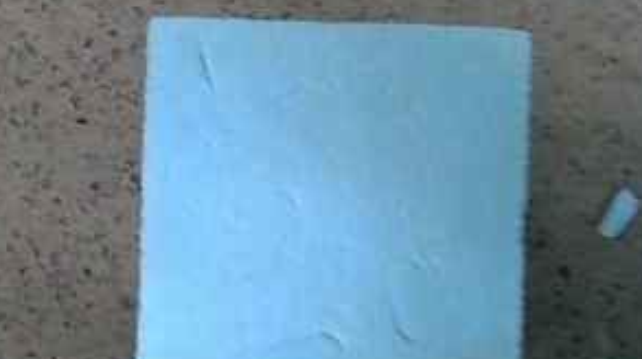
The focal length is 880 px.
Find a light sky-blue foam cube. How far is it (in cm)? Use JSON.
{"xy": [334, 167], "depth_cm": 13.3}
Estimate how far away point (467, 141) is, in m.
0.133
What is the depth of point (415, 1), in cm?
19.3
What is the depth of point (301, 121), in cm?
13.3
